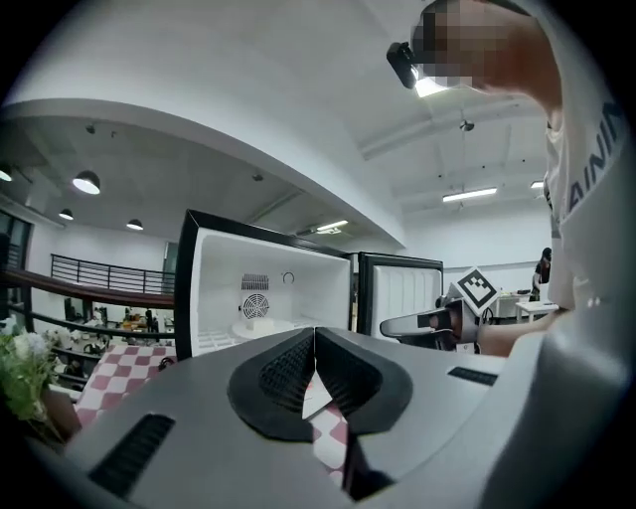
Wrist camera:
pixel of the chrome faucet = Not in frame.
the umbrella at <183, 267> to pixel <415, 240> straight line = Not visible.
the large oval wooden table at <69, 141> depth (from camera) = Can't see any large oval wooden table.
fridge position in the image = <248, 287>
